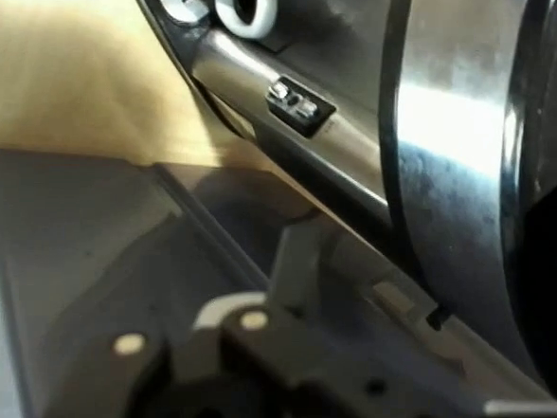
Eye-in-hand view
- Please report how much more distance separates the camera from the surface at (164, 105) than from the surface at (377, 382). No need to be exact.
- 37 cm
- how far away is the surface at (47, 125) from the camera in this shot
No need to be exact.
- 44 cm
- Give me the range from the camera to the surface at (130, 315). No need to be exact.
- 26 cm
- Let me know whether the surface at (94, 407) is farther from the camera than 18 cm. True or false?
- false
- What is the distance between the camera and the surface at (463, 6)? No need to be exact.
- 18 cm
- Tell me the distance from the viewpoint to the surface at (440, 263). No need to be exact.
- 23 cm
